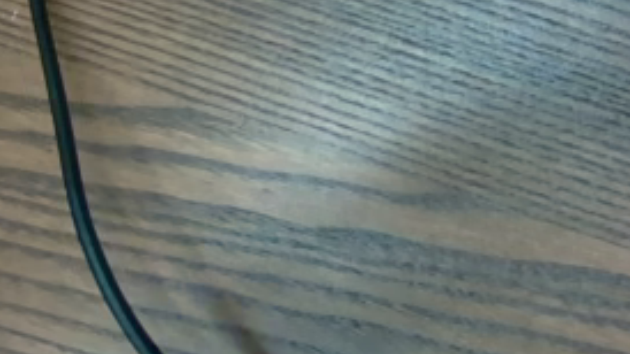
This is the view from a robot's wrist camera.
**Question:** Depth to the charger seen at <67, 162>, please.
**Answer:** Roughly 20.5 centimeters.

**Question:** distance from camera to the spot at pixel <318, 129>?
**Answer:** Approximately 19.9 centimeters.

**Question:** Checking: how far is the charger seen at <67, 162> from the spot at pixel <318, 129>?
**Answer:** I'd say 7.0 centimeters.

